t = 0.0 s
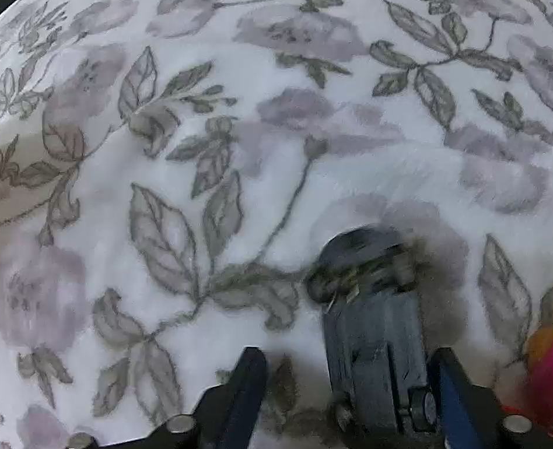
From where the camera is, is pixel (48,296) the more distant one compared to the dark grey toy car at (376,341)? yes
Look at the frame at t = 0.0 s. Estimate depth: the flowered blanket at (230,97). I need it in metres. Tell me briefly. The depth at the flowered blanket at (230,97) is 0.17m.
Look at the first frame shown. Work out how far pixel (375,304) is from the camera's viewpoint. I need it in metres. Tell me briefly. The depth at pixel (375,304) is 0.10m.
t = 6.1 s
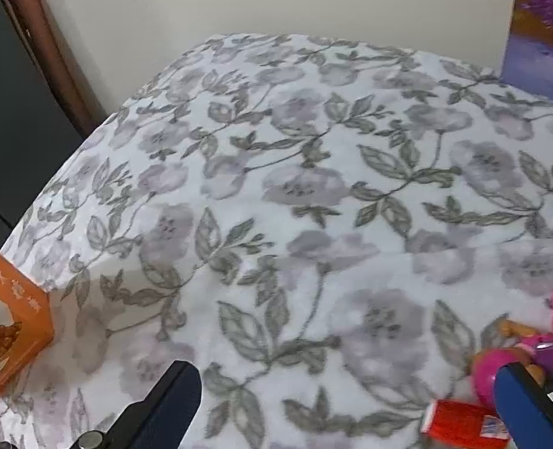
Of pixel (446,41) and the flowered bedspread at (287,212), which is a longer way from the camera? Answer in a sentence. Ranking pixel (446,41) and the flowered bedspread at (287,212) by depth, the farther comes out as pixel (446,41).
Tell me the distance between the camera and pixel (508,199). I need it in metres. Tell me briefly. The range from the camera to pixel (508,199) is 0.26m.
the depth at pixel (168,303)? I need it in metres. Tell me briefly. Pixel (168,303) has a depth from the camera of 0.28m.
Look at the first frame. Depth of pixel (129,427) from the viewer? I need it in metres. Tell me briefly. The depth at pixel (129,427) is 0.12m.
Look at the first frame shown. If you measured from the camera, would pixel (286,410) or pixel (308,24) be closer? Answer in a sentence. Of pixel (286,410) and pixel (308,24), the shallower in depth is pixel (286,410).
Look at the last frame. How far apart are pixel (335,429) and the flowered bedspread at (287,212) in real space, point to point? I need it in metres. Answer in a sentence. The real-world distance between pixel (335,429) and the flowered bedspread at (287,212) is approximately 0.17m.
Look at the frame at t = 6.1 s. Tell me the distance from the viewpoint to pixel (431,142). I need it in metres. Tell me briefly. Measured from the camera, pixel (431,142) is 0.31m away.
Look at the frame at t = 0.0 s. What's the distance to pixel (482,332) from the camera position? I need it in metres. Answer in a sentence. Relative to the camera, pixel (482,332) sits at a depth of 0.12m.
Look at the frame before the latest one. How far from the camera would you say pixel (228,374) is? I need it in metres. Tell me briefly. The depth of pixel (228,374) is 0.12m.
